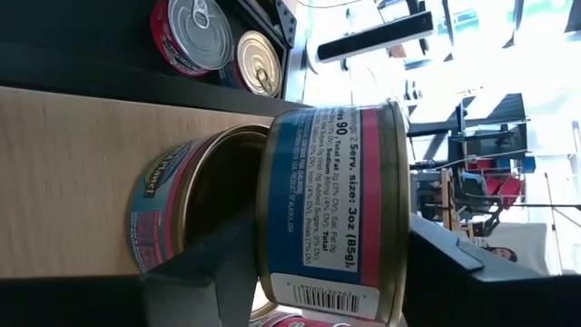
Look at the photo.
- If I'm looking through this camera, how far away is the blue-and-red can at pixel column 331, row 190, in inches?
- Around 3.2 in.
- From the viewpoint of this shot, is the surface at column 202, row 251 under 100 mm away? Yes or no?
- Yes.
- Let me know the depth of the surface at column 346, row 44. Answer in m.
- Around 2.506 m.
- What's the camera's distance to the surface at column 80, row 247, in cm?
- Around 10.7 cm.
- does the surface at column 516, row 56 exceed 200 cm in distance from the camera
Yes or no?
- Yes.
